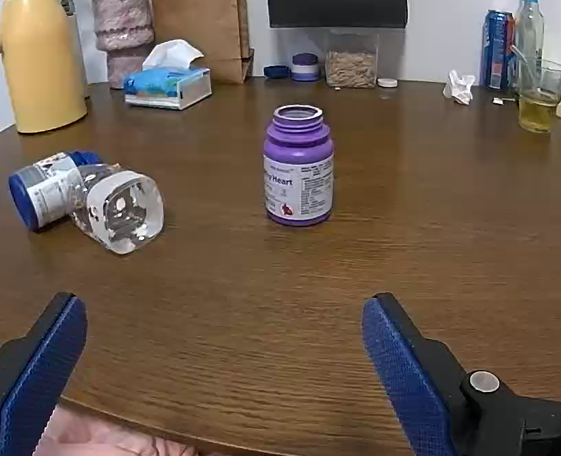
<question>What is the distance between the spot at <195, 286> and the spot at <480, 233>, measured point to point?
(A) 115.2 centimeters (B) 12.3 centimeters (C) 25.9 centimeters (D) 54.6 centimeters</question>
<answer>(C)</answer>
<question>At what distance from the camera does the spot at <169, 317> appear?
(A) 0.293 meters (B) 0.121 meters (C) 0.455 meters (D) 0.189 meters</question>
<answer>(A)</answer>
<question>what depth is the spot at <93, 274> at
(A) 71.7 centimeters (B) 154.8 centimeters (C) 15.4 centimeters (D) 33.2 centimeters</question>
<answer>(D)</answer>
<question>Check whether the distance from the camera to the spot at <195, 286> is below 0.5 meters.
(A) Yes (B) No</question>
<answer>(A)</answer>
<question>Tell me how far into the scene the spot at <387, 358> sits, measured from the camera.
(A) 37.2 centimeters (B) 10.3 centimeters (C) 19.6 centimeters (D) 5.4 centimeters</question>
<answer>(B)</answer>
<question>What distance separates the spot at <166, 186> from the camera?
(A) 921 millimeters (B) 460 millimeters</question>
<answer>(B)</answer>
